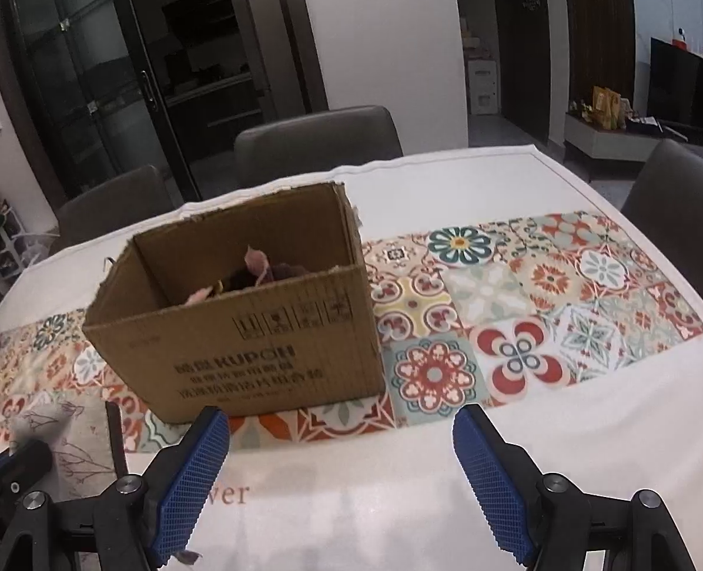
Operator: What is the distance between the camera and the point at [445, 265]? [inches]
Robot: 18.1 in
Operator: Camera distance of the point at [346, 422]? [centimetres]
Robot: 31.6 cm
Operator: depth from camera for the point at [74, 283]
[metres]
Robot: 0.624 m
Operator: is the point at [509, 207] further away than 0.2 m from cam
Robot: yep
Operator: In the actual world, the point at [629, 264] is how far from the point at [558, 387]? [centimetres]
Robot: 26.2 cm
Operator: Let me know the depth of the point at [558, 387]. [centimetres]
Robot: 30.1 cm
